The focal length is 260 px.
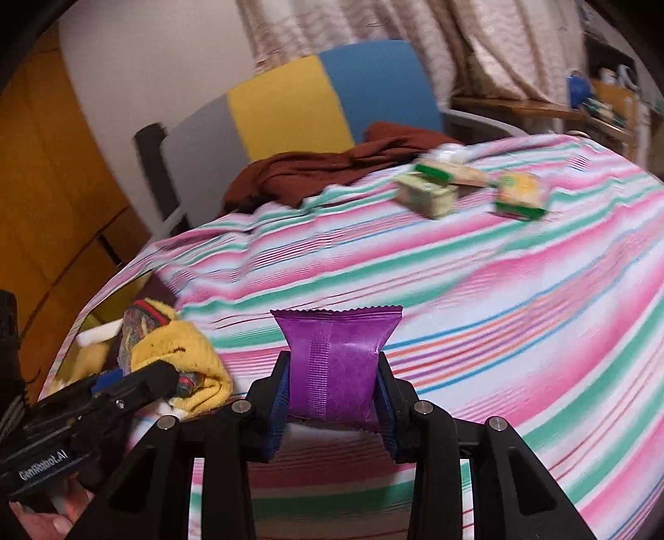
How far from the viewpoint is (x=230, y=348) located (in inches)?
7.67

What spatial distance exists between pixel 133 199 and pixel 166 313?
62.08 inches

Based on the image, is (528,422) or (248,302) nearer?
(528,422)

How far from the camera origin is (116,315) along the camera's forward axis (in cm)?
33.7

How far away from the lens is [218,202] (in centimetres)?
92.7

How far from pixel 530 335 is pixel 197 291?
31.8cm

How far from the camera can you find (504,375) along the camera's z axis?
11.4 centimetres

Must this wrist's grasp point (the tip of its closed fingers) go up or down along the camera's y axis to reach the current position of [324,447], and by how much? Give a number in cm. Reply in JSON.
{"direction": "down", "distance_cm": 4.8}

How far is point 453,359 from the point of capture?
13.4cm

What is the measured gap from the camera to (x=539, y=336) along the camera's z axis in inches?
4.68

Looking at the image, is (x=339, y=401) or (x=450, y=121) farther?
(x=450, y=121)

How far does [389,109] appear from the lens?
74.1 cm

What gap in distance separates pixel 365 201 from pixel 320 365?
0.852ft

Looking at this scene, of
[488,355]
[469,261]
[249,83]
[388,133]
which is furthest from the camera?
[249,83]

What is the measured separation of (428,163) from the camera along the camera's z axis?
242mm

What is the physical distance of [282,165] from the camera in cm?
36.8

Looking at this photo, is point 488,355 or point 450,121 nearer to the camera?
point 488,355

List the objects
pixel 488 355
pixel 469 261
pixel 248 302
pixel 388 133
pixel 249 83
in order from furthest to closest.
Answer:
pixel 249 83 → pixel 388 133 → pixel 248 302 → pixel 469 261 → pixel 488 355

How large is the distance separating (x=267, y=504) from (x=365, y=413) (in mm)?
83

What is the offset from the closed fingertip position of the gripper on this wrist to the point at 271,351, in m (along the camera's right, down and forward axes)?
(-0.044, 0.008, 0.052)

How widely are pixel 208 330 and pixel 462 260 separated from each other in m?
0.231

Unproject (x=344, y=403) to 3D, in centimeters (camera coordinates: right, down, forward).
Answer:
(0.6, 4.5, 9.6)

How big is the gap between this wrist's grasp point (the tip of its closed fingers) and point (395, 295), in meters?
0.082

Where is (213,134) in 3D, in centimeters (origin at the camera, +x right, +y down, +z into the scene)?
(-45.5, -61.3, 78.9)

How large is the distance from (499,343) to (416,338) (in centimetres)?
5.4

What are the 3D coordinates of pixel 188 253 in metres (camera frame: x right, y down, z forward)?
(-0.247, -0.066, 0.394)

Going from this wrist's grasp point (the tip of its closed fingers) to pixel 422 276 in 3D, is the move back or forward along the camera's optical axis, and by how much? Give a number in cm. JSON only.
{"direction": "forward", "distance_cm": 6.3}
